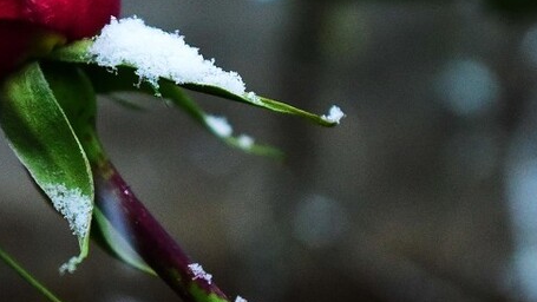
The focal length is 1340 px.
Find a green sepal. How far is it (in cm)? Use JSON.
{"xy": [170, 86], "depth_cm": 14.9}
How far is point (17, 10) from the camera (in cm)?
14.5
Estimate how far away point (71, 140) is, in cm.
14.5
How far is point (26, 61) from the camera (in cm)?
15.1
